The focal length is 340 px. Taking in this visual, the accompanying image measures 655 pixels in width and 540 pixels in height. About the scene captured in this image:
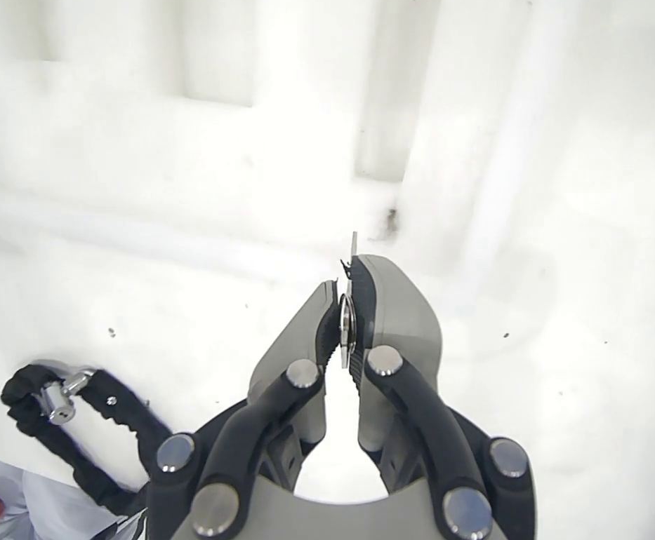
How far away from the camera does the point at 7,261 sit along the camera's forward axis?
0.939 feet

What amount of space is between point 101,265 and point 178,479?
24.8cm

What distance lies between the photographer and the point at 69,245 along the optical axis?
0.263 metres

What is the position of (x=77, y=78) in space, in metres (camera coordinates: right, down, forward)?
(-0.131, -0.100, 0.178)

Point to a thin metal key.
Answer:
[353,245]

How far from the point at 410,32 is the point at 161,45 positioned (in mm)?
112

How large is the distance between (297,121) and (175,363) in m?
0.232

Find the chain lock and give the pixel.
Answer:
(89,408)

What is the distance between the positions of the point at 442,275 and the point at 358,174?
8.2 cm

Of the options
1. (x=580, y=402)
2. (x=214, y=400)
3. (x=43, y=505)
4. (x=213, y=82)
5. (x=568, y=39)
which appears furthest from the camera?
(x=43, y=505)

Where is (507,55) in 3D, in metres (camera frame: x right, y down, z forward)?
(0.071, -0.085, 0.125)

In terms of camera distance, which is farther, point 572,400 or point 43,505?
point 43,505

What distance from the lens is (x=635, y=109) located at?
13.8 centimetres

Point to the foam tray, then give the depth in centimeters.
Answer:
(127, 153), 18.6 centimeters

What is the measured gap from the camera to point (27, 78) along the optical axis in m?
0.187

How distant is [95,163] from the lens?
0.636 ft

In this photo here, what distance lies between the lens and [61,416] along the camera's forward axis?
0.923 ft

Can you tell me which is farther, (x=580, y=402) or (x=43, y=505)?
(x=43, y=505)

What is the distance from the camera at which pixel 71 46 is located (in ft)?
0.561

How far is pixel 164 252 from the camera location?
24.5cm
